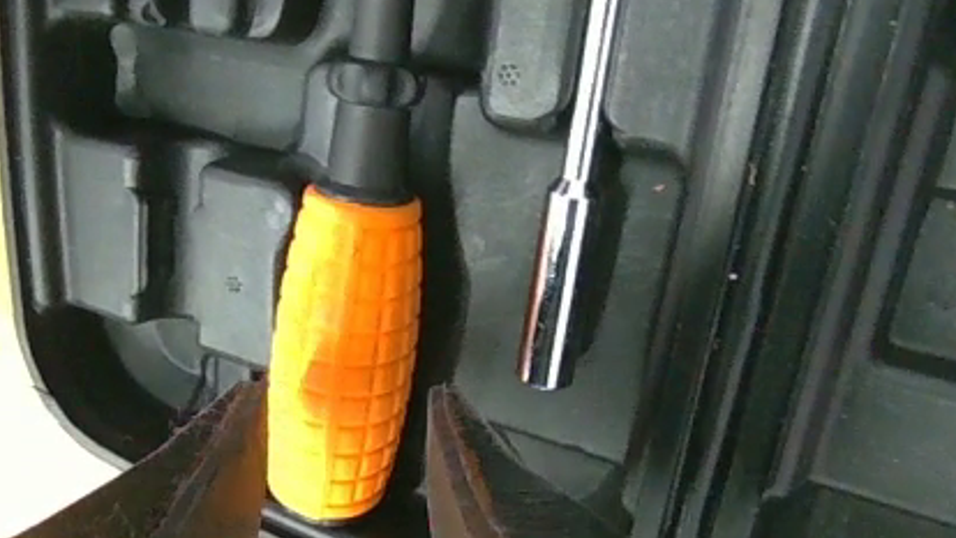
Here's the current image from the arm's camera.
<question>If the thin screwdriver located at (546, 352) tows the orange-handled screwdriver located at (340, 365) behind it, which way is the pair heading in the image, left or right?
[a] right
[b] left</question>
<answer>[a]</answer>
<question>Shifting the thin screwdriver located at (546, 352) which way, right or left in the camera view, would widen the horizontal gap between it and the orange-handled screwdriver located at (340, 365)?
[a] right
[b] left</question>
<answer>[a]</answer>
